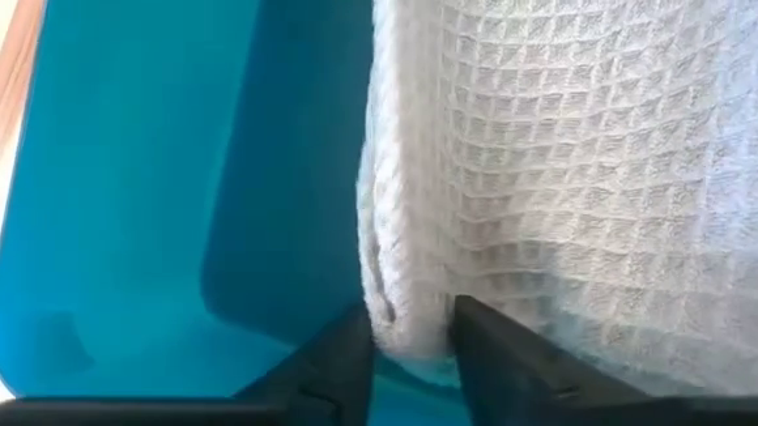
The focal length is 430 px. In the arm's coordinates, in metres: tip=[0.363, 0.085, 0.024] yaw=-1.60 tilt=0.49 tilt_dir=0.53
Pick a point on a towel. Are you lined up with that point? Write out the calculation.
Towel: pixel (409, 320)
Going straight down, the gripper lands at: (417, 310)
Error right in the image: about 0.001 m
Error up in the image: about -0.001 m
Image right, in the arm's axes = (cos(yaw), sin(yaw)) = (cos(-1.60), sin(-1.60)) = (-0.029, -1.000)
Image up, in the arm's axes = (-sin(yaw), cos(yaw)) = (1.000, -0.029)
Move = error right * image right + error up * image up = 0.001 * (-0.029, -1.000) + (-0.001) * (1.000, -0.029) = (-0.001, -0.001) m
Goal = tip + move = (0.363, 0.085) + (-0.001, -0.001) = (0.362, 0.084) m
Length of the move = sqrt((-0.001)^2 + (-0.001)^2) = 0.001 m
Lined up (within 0.02 m)? 0.001 < 0.02, so yes
